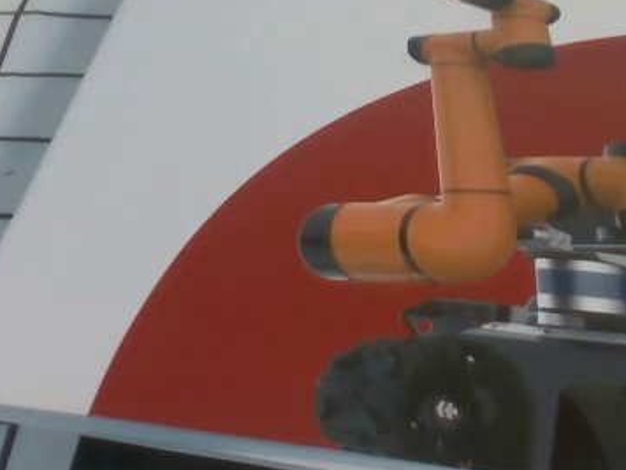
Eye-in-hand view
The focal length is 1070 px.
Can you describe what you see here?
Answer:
An orange robot arm with black joint caps stands on a dark base with a rounded black part at its front. Behind it is a white panel with a big red curved shape, and a tiled surface shows at the left edge. The panel has a pale strip along its bottom.
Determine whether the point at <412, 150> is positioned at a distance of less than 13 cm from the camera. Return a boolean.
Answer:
false
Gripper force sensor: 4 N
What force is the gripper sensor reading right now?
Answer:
The gripper force sensor reads 4 N.
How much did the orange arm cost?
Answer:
I can't tell its price from a photo.
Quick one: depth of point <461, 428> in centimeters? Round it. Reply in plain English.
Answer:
Point <461, 428> lies at roughly 20 cm from the camera.
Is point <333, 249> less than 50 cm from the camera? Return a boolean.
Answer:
true
